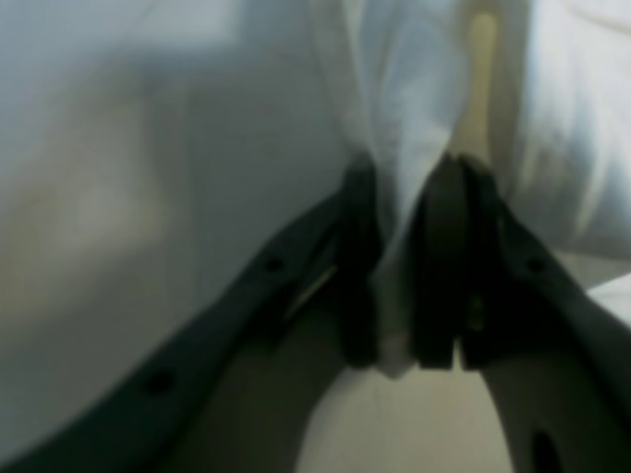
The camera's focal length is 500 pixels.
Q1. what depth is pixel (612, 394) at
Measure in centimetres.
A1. 6 cm.

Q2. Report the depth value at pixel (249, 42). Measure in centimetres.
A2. 13 cm.

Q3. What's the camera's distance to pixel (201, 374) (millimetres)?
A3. 68 mm.

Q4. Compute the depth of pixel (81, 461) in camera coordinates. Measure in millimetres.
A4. 59 mm.

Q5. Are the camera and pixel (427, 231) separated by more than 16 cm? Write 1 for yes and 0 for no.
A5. 0

